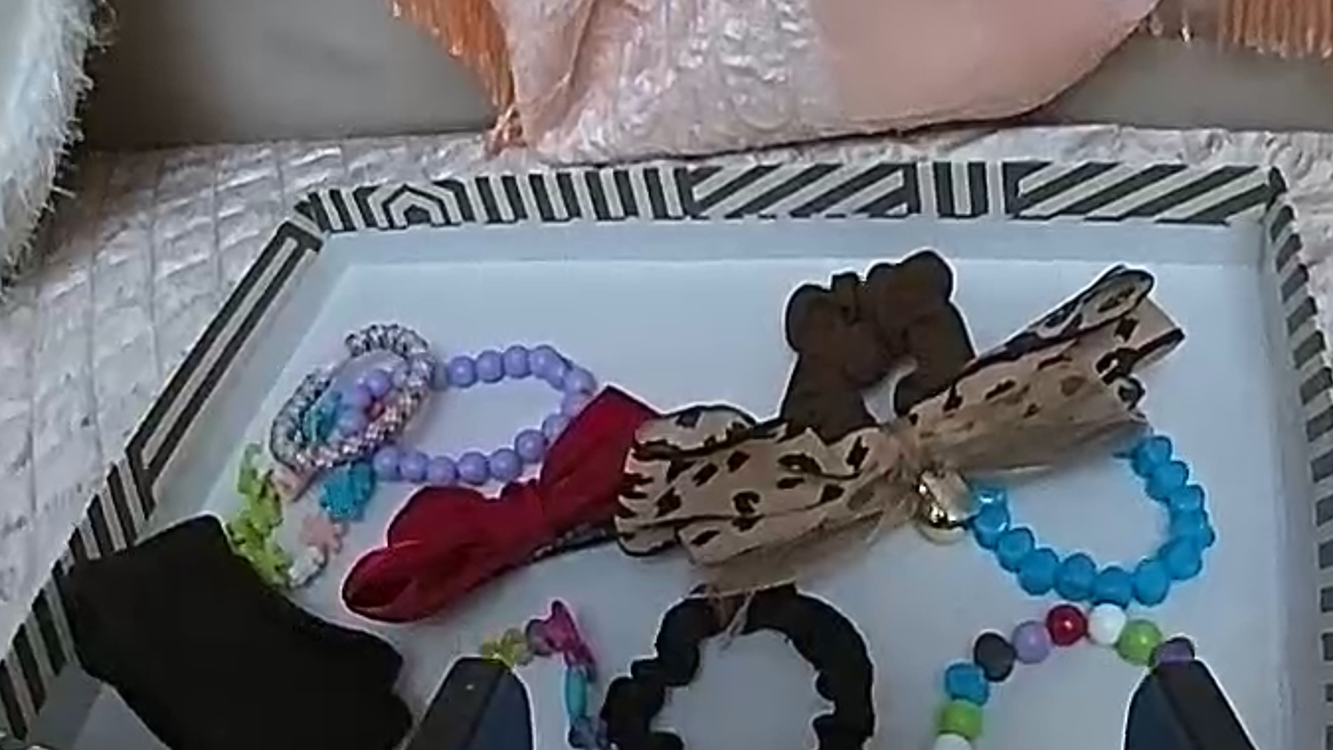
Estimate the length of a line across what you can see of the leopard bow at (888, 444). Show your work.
Actual size ≈ 14.2 cm
Edges: (617, 532), (1163, 355)
Apparent size = √((1163 − 617)² + (532 − 355)²) = 574 px
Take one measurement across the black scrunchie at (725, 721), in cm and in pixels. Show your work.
Actual size ≈ 6.1 cm
Edges: (607, 734), (873, 707)
Apparent size = √((873 − 607)² + (734 − 707)²) = 267 px
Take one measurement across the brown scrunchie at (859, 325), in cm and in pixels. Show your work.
Actual size ≈ 4.8 cm
Edges: (794, 370), (960, 318)
Apparent size = √((960 − 794)² + (370 − 318)²) = 174 px
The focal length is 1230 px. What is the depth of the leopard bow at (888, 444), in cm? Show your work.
Depth = focal length × actual size / apparent size = 1230 × 14.2 / 574 = 30.4 cm
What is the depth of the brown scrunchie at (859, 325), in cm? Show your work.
Depth = focal length × actual size / apparent size = 1230 × 4.8 / 174 = 33.9 cm
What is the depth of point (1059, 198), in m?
0.36
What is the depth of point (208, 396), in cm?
36.2
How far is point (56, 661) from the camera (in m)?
0.29
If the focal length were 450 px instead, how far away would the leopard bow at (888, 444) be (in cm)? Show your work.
Depth = focal length × actual size / apparent size = 450 × 14.2 / 574 = 11.1 cm
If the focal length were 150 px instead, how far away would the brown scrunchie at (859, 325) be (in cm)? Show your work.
Depth = focal length × actual size / apparent size = 150 × 4.8 / 174 = 4.1 cm
